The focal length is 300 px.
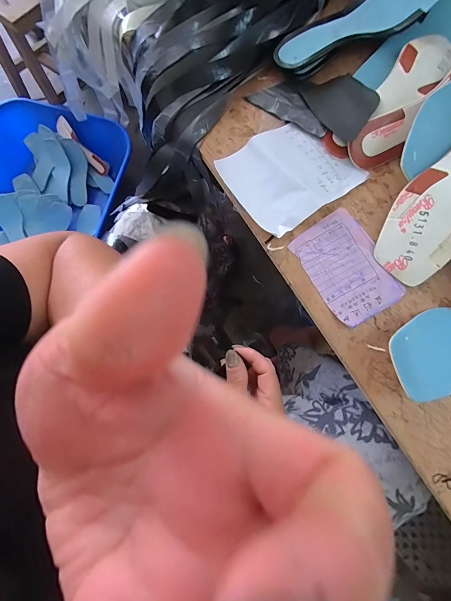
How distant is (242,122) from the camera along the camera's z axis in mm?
402

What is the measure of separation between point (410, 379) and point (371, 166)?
0.879 feet

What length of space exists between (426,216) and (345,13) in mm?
323

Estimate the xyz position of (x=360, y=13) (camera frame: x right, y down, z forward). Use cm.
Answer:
(18.8, -40.1, 38.9)

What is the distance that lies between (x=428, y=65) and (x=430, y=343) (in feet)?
1.173

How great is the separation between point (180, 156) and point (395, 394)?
0.410 metres

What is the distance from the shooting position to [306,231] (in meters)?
0.374

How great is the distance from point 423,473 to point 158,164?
518 mm

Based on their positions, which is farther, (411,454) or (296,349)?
(296,349)

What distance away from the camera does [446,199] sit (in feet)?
1.080

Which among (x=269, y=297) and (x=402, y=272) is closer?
(x=402, y=272)

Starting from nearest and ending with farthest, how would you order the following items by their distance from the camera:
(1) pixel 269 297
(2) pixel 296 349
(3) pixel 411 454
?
(3) pixel 411 454 → (2) pixel 296 349 → (1) pixel 269 297

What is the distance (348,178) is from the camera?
1.257 feet

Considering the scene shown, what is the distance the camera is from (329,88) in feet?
1.336

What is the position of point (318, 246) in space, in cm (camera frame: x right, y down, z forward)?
(11.7, -6.8, 37.1)

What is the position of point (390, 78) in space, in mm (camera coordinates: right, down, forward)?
(216, -291, 370)

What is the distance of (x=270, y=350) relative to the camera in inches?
40.57

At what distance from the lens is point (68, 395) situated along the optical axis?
3.44 inches

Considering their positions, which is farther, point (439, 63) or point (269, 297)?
point (269, 297)

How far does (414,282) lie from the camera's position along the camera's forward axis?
0.356 m

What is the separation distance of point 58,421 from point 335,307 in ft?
1.060

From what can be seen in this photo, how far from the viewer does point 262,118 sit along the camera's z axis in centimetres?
40.3

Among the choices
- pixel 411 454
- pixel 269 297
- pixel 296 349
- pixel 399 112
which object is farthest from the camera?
pixel 269 297
